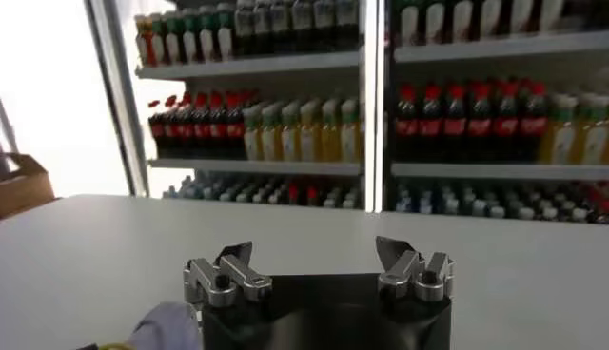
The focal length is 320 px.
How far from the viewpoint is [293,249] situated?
368mm

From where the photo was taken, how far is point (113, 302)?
0.307 m

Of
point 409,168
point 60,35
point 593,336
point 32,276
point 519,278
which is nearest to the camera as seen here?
point 593,336

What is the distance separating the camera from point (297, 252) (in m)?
0.363

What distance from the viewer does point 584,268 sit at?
309 millimetres

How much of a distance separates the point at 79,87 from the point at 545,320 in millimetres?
2276

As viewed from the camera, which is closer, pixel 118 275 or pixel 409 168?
pixel 118 275

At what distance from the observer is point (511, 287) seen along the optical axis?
0.954 feet

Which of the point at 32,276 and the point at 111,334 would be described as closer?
the point at 111,334

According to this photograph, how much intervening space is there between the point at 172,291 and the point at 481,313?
290 millimetres

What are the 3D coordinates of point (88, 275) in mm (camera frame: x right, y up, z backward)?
(-245, -107, -349)

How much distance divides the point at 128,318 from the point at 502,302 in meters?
0.338

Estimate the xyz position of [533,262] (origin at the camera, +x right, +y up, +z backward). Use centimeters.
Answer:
(23.0, -8.6, -31.9)

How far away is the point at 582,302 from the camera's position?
0.272 metres

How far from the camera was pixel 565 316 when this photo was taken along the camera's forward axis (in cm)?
26.0

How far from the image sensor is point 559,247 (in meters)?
0.338

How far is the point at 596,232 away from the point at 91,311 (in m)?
0.545

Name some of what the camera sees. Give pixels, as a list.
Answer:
- lavender T-shirt (167,325)
